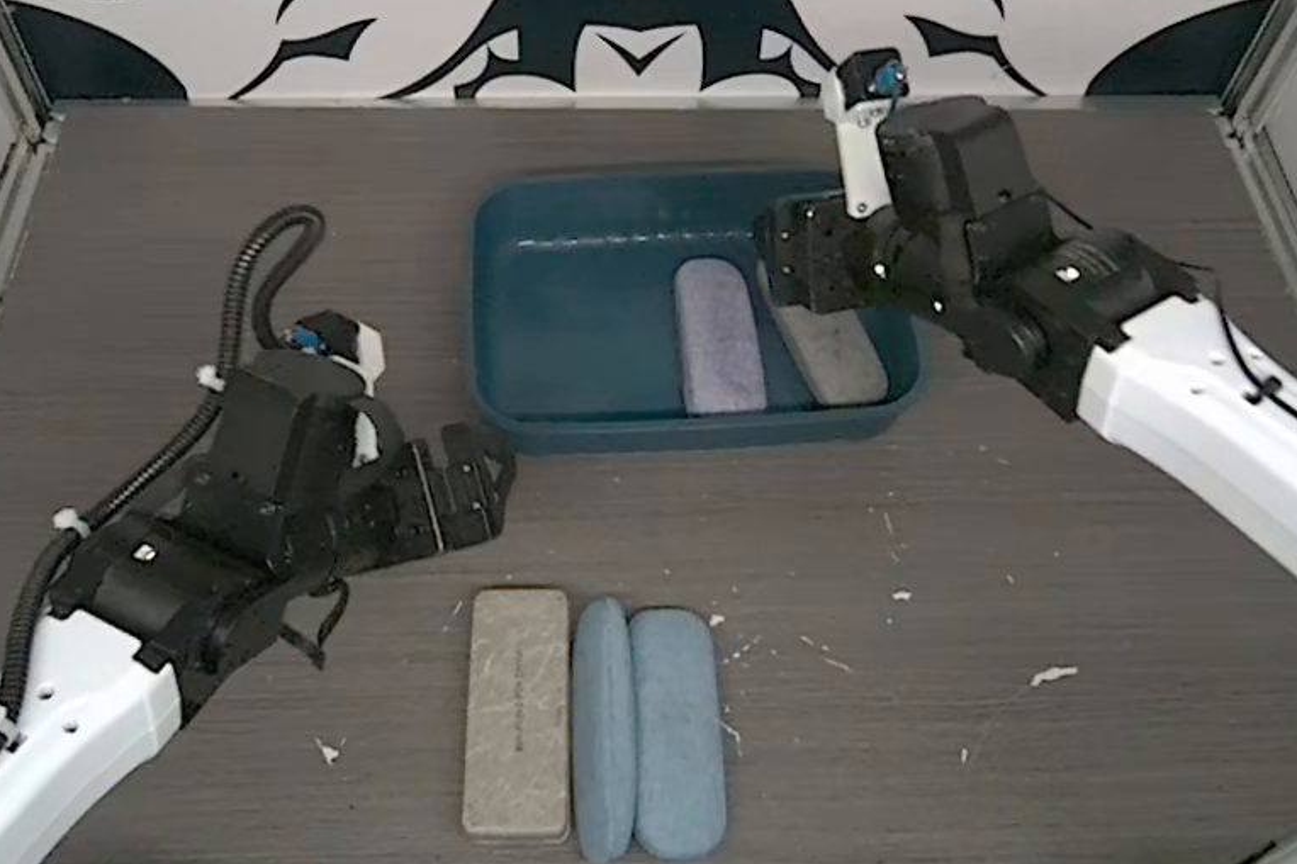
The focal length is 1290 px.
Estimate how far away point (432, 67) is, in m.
1.250
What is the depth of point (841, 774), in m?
0.857
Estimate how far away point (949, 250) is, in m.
0.619
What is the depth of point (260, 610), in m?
0.575
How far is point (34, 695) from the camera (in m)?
0.504
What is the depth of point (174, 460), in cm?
61.1
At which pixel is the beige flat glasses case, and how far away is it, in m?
(516, 713), 0.839 m
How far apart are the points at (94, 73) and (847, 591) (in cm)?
84.4
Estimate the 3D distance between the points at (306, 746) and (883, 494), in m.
0.456
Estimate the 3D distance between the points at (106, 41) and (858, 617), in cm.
84.8
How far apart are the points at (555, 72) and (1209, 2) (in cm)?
61.6
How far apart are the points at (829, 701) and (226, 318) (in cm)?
51.9
